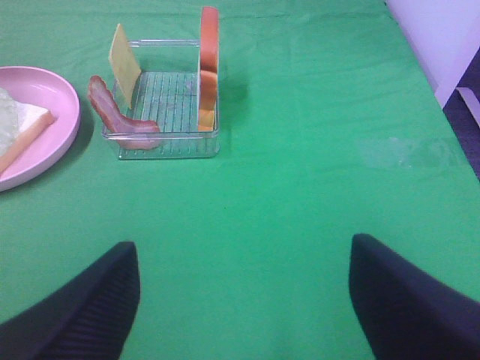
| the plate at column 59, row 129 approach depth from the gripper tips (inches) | 14.2 |
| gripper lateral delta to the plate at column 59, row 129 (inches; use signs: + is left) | 8.6 |
